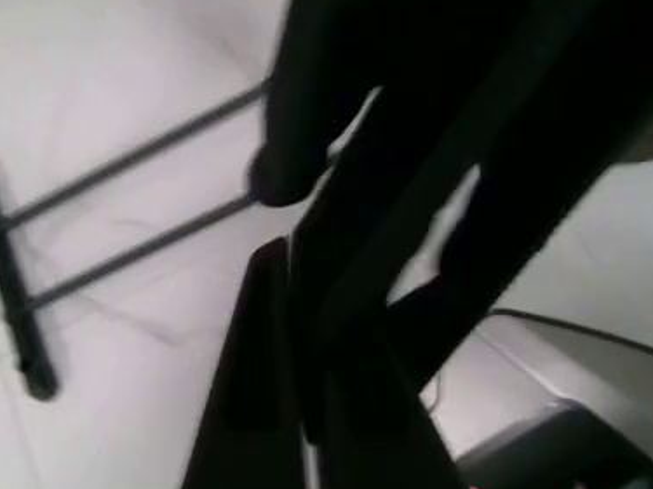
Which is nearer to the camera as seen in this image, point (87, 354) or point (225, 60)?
point (87, 354)

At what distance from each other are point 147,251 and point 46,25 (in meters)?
0.493

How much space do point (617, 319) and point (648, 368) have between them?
0.286 m

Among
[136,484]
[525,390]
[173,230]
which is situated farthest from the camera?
[173,230]

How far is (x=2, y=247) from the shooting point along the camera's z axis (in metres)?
0.789

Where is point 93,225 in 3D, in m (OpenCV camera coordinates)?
(-0.356, -0.030, 0.824)

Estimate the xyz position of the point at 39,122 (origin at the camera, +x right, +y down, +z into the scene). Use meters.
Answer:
(-0.479, -0.205, 0.893)

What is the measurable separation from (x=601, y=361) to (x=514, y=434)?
0.097 meters

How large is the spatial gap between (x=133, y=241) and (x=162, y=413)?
25.8cm

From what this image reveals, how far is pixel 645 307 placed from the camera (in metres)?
0.782

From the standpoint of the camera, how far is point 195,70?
0.924m

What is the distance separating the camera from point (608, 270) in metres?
0.798

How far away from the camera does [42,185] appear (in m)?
0.852

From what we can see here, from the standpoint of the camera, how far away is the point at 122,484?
0.693 metres

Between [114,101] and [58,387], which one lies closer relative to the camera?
[58,387]

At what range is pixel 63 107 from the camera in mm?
902

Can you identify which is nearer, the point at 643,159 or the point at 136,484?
the point at 136,484

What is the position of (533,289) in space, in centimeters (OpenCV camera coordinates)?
(26.7, 6.1, 78.8)

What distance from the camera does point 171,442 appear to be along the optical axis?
71.4 centimetres

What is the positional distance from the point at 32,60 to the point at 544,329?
909 mm

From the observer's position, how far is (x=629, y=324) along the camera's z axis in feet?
2.540

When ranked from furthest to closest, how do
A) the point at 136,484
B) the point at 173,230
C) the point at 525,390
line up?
the point at 173,230 → the point at 136,484 → the point at 525,390

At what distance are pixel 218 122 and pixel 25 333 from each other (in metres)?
0.428
